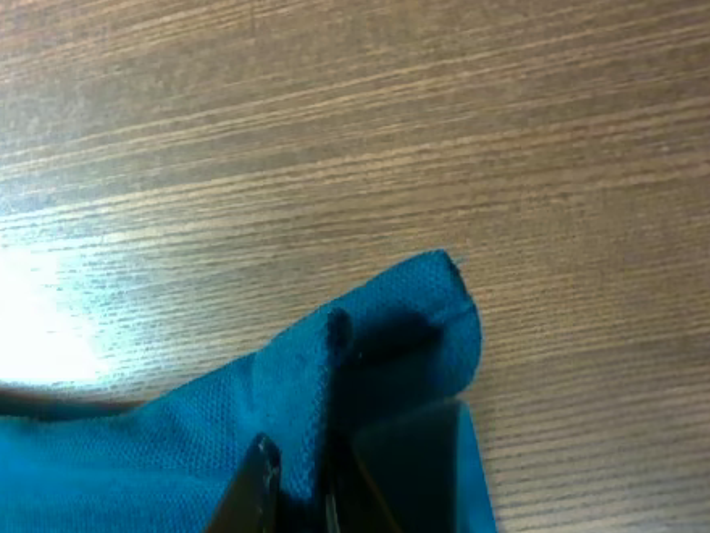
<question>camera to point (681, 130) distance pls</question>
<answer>17.6 centimeters</answer>
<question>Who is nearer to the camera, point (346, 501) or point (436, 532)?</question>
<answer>point (346, 501)</answer>
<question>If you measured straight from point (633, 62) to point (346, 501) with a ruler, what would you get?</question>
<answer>17.6 centimeters</answer>
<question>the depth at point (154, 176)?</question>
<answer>20.0 centimeters</answer>
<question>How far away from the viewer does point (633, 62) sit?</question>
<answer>18.0 centimeters</answer>
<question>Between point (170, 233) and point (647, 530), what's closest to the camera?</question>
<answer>point (647, 530)</answer>
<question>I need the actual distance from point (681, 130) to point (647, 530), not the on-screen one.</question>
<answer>12.4 centimeters</answer>
